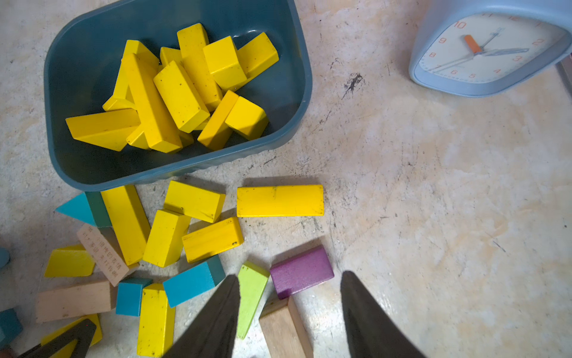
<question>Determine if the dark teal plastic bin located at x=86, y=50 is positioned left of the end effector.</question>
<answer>yes</answer>
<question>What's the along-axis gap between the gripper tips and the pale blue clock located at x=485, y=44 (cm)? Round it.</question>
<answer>approx. 13 centimetres</answer>
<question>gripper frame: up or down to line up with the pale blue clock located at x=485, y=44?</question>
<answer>up</answer>
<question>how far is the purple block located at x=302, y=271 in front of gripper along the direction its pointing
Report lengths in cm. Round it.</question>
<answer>approx. 7 centimetres</answer>
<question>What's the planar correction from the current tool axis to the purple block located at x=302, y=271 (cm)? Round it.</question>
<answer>right: 1 centimetre / down: 8 centimetres</answer>
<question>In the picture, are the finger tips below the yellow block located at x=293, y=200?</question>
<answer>yes</answer>
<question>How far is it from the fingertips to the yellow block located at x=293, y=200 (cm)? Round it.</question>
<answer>approx. 11 centimetres</answer>
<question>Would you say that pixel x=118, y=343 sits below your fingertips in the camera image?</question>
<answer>yes</answer>
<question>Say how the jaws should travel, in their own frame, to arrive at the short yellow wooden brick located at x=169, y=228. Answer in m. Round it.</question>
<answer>left: 0.12 metres / down: 0.05 metres / forward: 0.10 metres</answer>
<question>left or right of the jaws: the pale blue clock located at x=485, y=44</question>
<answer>right</answer>
